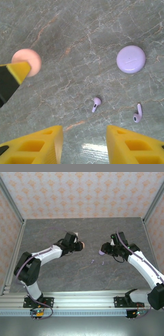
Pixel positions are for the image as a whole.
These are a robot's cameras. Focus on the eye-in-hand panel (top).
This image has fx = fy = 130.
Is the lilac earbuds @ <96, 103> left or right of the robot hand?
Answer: right
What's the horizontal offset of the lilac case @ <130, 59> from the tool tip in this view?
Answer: 0.080 metres to the right
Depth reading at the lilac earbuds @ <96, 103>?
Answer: 0.266 metres
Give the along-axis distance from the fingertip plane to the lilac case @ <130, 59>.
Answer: 0.154 metres
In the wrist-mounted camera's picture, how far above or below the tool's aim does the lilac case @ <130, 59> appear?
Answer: 0.006 metres up
